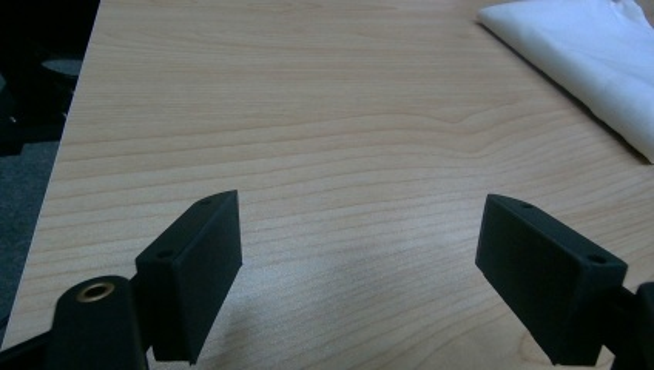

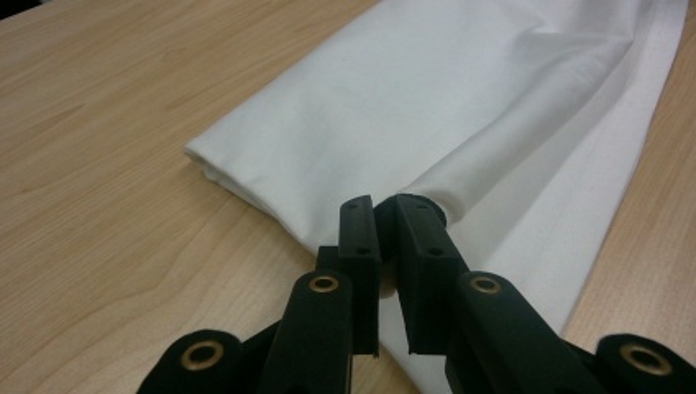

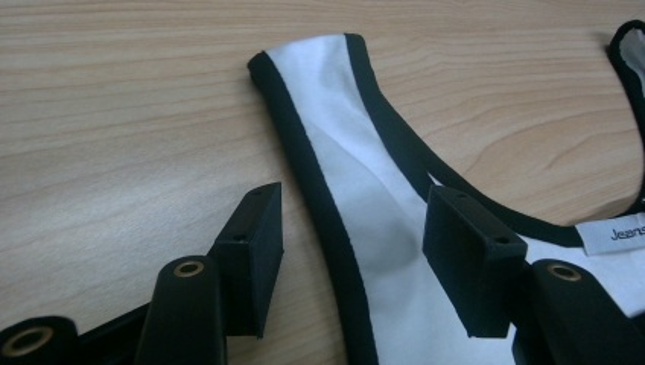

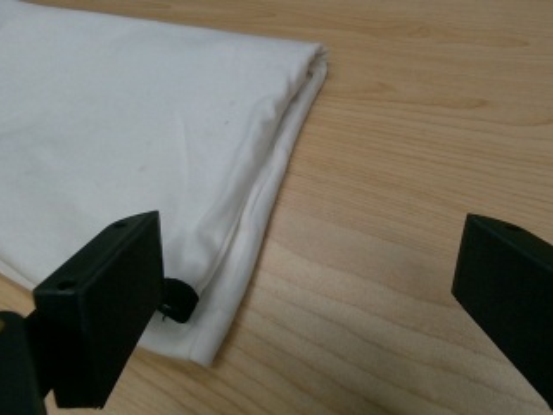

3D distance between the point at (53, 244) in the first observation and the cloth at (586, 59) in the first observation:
12.6 in
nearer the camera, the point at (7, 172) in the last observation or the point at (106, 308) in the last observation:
The point at (106, 308) in the last observation
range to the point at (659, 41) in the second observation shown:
8.7 in
